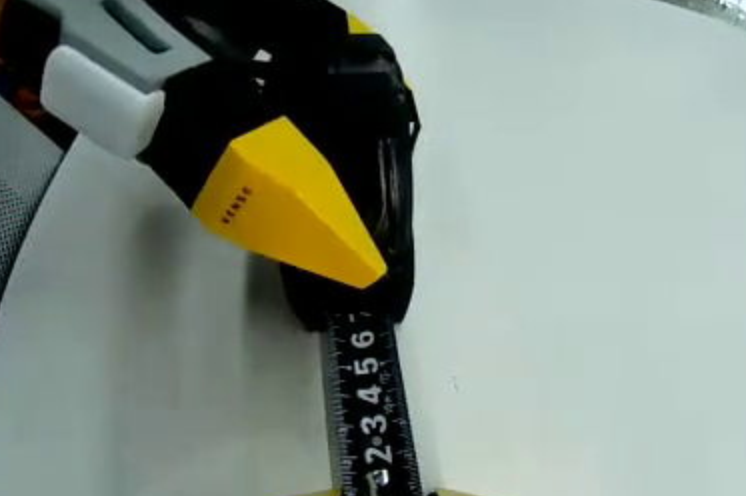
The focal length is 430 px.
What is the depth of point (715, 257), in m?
0.168
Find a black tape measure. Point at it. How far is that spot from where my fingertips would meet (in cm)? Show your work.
Where the fingertips would meet: pixel (388, 488), depth ≈ 12.5 cm
Black tape measure: pixel (371, 433), depth ≈ 12.0 cm
Ahead = object depth - fingertip depth = 12.0 - 12.5 = -0.5 cm
Right of the fingertips ≈ -0.6 cm
Down from the fingertips ≈ -2.1 cm
Straight-line distance = √(ahead² + right² + down²) = √((-0.5)² + (-0.6)² + (-2.1)²) = 2.2 cm
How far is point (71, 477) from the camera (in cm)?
12.6
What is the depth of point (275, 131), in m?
0.091
